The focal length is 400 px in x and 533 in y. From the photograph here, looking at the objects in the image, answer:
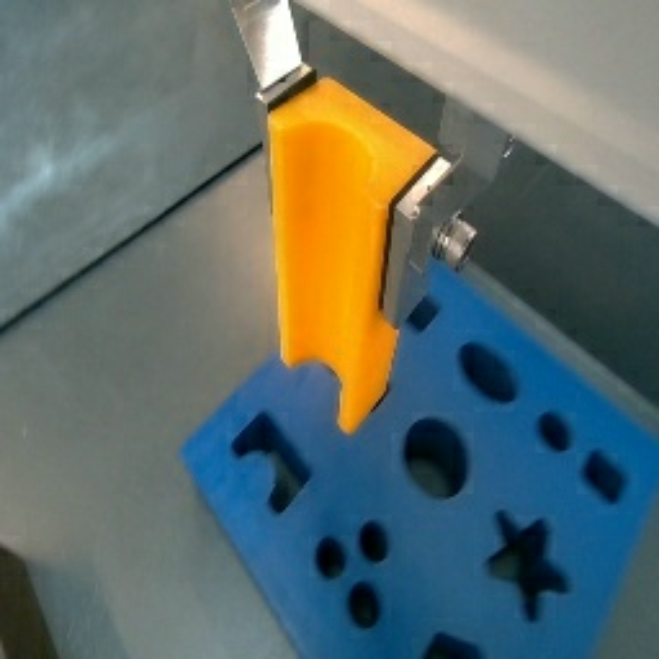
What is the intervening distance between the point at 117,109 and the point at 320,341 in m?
0.370

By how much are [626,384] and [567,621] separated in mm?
190

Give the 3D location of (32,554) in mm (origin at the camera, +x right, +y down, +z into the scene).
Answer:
(-204, 119, 280)

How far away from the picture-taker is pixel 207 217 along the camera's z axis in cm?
44.1

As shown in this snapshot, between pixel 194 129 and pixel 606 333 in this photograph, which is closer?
pixel 606 333

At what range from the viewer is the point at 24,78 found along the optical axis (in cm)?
38.2

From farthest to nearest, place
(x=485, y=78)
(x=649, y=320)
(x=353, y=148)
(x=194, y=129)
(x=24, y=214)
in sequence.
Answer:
(x=194, y=129), (x=24, y=214), (x=649, y=320), (x=353, y=148), (x=485, y=78)

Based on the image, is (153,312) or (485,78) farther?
(153,312)

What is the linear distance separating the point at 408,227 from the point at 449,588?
180 millimetres

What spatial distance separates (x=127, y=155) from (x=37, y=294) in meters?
0.138

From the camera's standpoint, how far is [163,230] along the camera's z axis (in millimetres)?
432

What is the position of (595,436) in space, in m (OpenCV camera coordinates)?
(0.180, 0.053, 0.261)

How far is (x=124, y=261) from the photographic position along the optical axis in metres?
0.412

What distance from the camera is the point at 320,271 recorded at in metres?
0.154

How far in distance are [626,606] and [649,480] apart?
0.217 ft

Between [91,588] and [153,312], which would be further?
[153,312]

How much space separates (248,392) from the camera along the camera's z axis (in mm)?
281

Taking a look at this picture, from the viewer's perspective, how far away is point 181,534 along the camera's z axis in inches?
11.24

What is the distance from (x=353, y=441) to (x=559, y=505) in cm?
12.8

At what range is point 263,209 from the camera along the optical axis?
0.446m

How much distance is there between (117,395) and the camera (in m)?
0.339

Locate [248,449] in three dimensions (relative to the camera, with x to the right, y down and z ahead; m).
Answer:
(-0.052, 0.063, 0.282)

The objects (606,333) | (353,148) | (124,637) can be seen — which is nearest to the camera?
(353,148)
